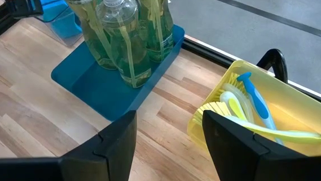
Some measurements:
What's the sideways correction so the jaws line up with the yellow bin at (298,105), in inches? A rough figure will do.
10 in right
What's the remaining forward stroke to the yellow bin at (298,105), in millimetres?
217 mm
